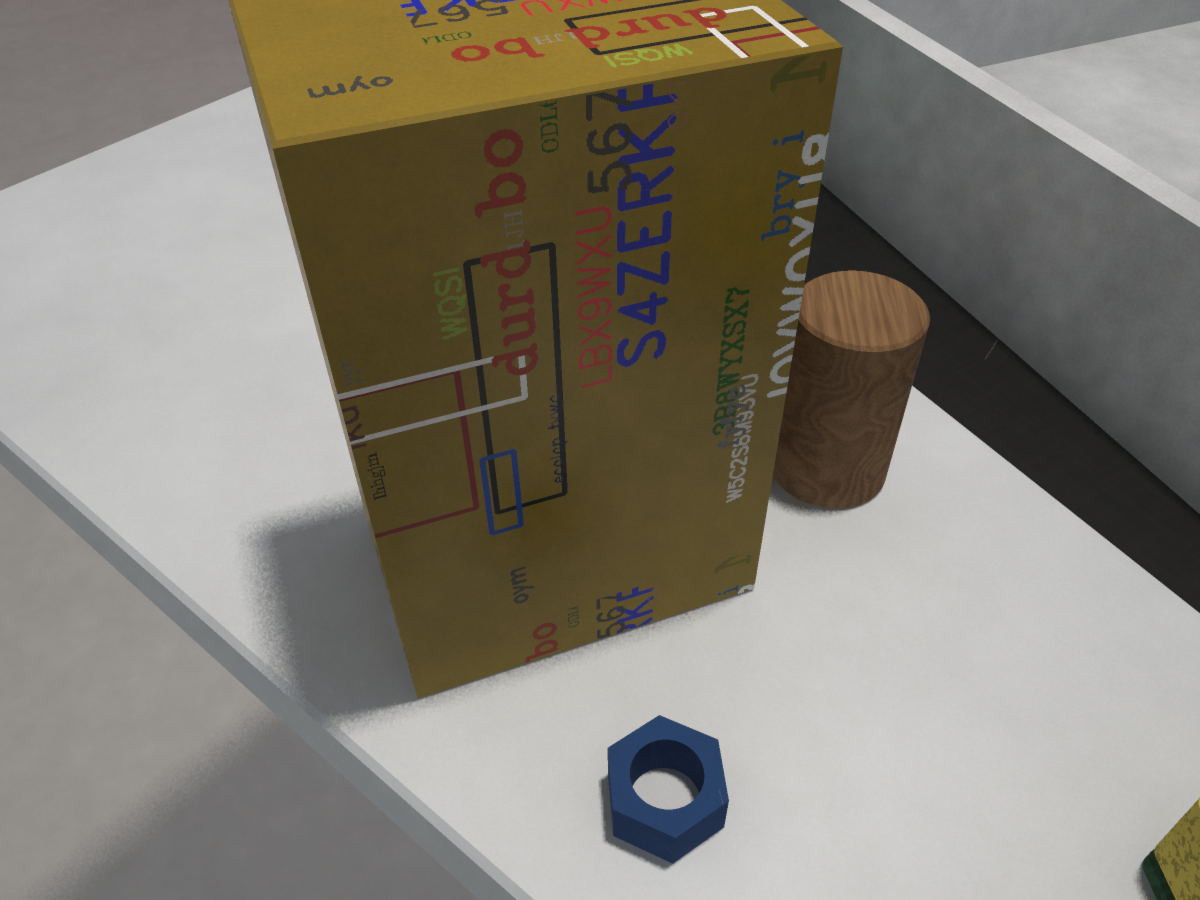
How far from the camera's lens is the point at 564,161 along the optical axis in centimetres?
16.2

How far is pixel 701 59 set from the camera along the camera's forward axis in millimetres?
162

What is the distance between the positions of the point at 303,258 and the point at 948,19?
1.398 ft

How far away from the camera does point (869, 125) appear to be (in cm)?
38.6

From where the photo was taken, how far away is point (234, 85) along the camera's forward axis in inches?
102.19

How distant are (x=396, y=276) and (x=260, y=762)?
1.199 m

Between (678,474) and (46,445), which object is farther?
(46,445)

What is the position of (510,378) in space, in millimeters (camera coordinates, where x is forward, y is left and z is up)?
(190, 17, 14)

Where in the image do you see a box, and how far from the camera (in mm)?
(549,293), 179 mm

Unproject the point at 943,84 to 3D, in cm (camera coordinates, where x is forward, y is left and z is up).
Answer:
(34.1, -11.9, 12.7)

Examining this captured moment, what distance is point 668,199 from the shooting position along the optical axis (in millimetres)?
175

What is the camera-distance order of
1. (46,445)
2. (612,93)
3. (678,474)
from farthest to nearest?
(46,445) → (678,474) → (612,93)

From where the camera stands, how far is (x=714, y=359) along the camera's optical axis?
0.207 m

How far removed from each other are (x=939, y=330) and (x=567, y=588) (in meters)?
0.190

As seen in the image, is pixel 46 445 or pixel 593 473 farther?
pixel 46 445

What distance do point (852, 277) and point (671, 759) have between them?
13.9cm

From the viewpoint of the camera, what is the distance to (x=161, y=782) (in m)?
1.203

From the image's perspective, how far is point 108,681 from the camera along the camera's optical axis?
4.282ft
